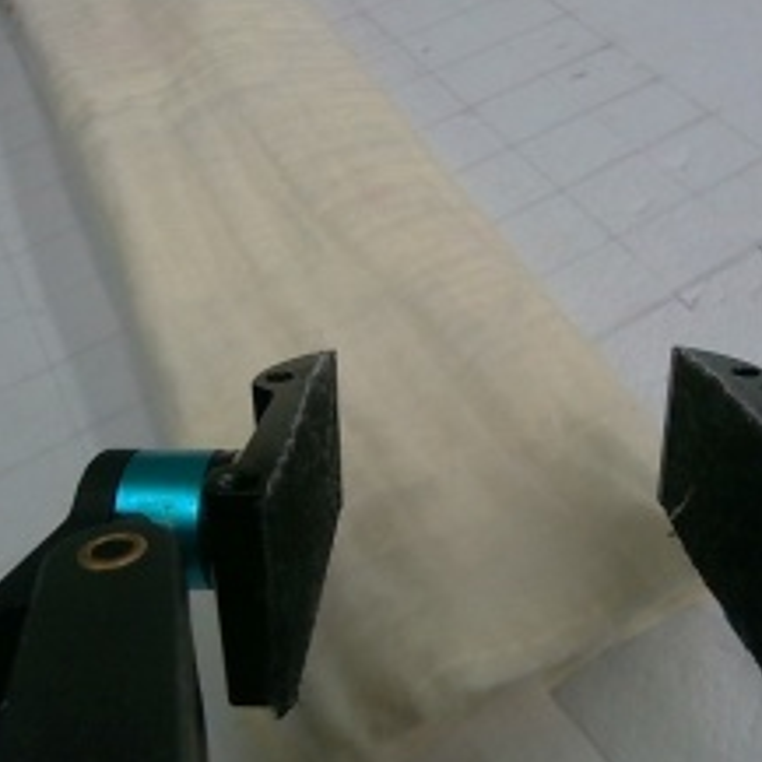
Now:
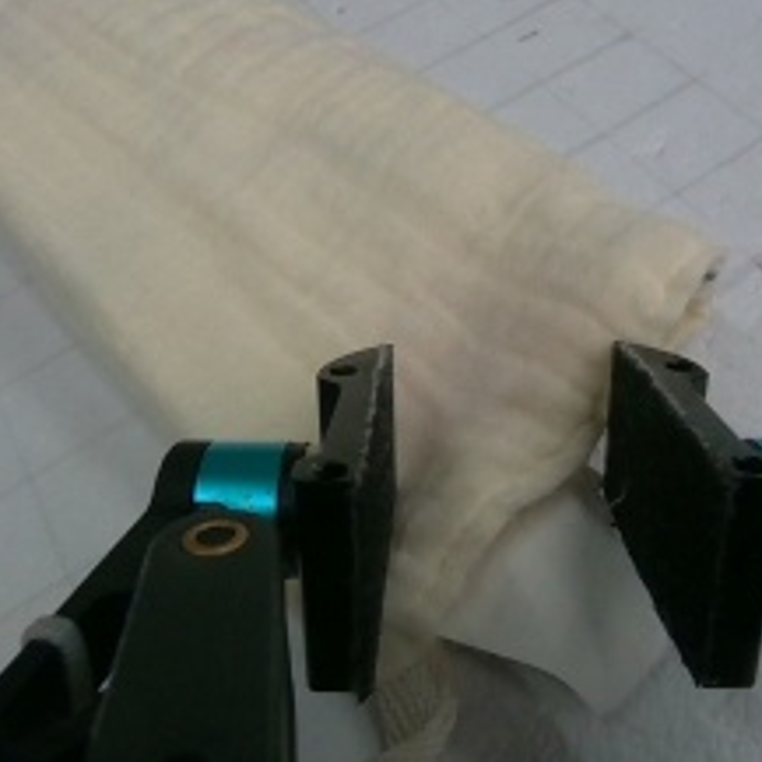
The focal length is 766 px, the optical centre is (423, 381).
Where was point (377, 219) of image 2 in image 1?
[461, 202]
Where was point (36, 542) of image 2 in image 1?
[197, 423]
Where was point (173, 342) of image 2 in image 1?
[300, 285]
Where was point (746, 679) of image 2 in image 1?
on the gripper
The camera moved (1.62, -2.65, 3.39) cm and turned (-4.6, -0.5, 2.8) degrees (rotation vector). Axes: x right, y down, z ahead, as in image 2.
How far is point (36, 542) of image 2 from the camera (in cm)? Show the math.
In image 1: (197, 423)
Lens distortion: small
Corrected for the turn = (197, 423) rotated by (4.6, 0.5, -2.8) degrees = (205, 372)
Parallax in y = 372 − 542 = -170 px
Pixels from centre = 372 − 381 = -9 px
Depth = (focal length × move down − pixels from centre × move ahead) ÷ parallax = (766 × (-2.65) − (-9) × 3.39) ÷ (-170) = (-2029.9 − (-30.51)) ÷ (-170) = -1999.39 ÷ (-170) = 11.8 cm
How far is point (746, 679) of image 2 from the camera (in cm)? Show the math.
In image 1: it moves with the camera, so can't triangulate
Depth ≈ 7.2 cm
